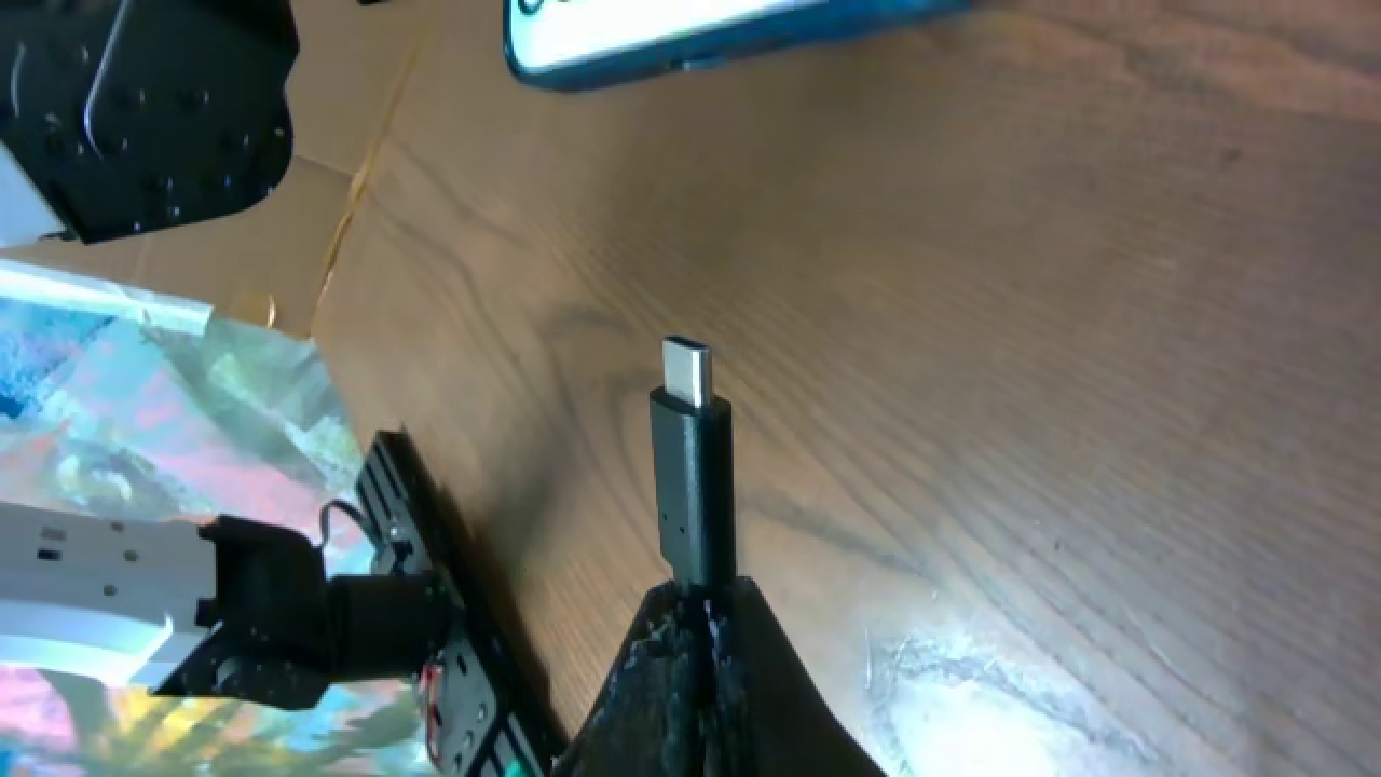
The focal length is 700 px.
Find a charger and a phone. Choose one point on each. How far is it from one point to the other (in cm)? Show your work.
Charger: pixel (691, 486), depth ≈ 9.0 cm
Phone: pixel (713, 33), depth ≈ 7.5 cm
Gap across the image ≈ 5.1 cm
Depth gap = 9.0 - 7.5 = 1.5 cm
Distance = sqrt(gap across the image^2 + depth gap^2) = sqrt(5.1^2 + 1.5^2) = 5.3 cm
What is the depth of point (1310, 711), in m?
0.172
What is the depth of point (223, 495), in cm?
92.5
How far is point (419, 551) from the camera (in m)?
0.474
